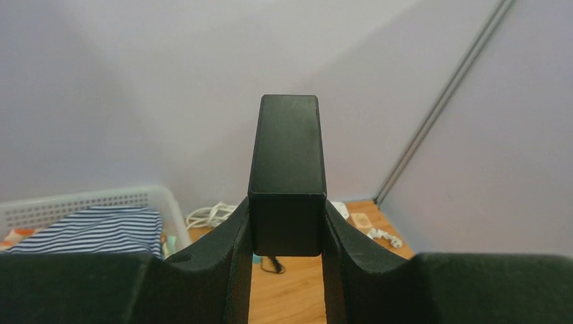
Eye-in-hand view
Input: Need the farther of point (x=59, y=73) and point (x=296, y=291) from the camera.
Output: point (x=296, y=291)
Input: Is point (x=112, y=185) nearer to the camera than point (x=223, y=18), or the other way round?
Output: point (x=223, y=18)
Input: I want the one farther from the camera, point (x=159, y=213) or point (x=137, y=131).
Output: point (x=159, y=213)
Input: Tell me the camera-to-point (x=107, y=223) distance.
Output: about 61.9 cm
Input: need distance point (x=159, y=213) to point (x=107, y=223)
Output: about 10.7 cm
